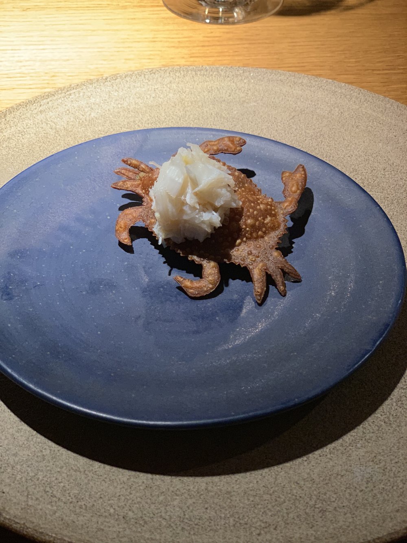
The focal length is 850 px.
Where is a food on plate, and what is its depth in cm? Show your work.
Position in the image: (213, 214)
Endpoints: (115, 171), (299, 274)
Size in pixels = √((299 - 115)² + (274 - 171)²) = 211 px
Actual size ≈ 10.9 cm
Depth = focal length × actual size / size in pixels = 850 × 10.9 / 211 = 43.9 cm
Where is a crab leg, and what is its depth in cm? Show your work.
Position in the image: (292, 188)
Endpoints: (285, 215), (299, 164)
Size in pixels = √((299 - 285)² + (215 - 164)²) = 53 px
Actual size ≈ 2.9 cm
Depth = focal length × actual size / size in pixels = 850 × 2.9 / 53 = 46.5 cm
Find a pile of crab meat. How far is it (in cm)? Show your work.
Position in the image: (191, 196)
Endpoints: (173, 241), (207, 155)
Size in pixels = √((207 - 173)² + (241 - 155)²) = 92 px
Actual size ≈ 4.7 cm
Depth = focal length × actual size / size in pixels = 850 × 4.7 / 92 = 43.4 cm
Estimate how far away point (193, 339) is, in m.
0.41
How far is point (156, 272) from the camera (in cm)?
44.2
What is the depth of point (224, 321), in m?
0.41
